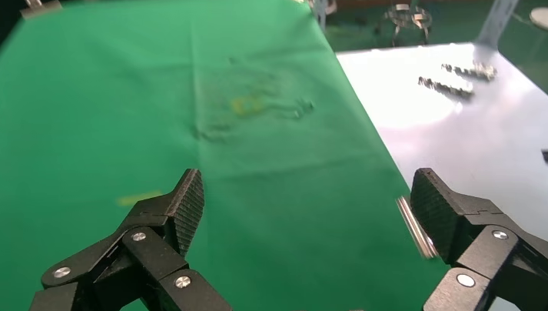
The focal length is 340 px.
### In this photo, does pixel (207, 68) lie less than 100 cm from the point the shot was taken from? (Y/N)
Y

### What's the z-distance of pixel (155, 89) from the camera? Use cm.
The camera is separated from pixel (155, 89) by 47 cm.

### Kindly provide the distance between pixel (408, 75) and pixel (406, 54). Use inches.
Pixel (408, 75) and pixel (406, 54) are 3 in apart.

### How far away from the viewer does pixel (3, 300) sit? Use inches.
In this image, the depth of pixel (3, 300) is roughly 11 in.

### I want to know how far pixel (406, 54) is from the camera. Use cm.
Pixel (406, 54) has a depth from the camera of 61 cm.

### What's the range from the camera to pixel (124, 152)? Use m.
The depth of pixel (124, 152) is 0.39 m.

